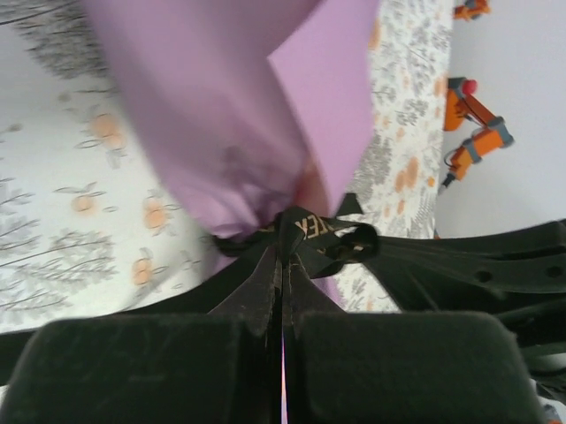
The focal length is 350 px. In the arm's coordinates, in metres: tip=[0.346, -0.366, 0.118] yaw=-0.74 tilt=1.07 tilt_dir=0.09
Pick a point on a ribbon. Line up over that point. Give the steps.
Ribbon: at (311, 228)
Going straight down, the gripper lands at: (156, 226)
Error right in the image: about 0.039 m
Error up in the image: about 0.005 m
Image right, in the arm's axes = (cos(yaw), sin(yaw)) = (cos(-0.74), sin(-0.74)) = (0.738, -0.674)
Image up, in the arm's axes = (-sin(yaw), cos(yaw)) = (0.674, 0.738)
Move = error right * image right + error up * image up = 0.039 * (0.738, -0.674) + 0.005 * (0.674, 0.738) = (0.032, -0.023) m
Goal = tip + move = (0.346, -0.366) + (0.032, -0.023) = (0.378, -0.389) m
Distance to move = sqrt(0.032^2 + (-0.023)^2) = 0.039 m
Lined up before the move (within 0.02 m)? 0.039 >= 0.02, so no
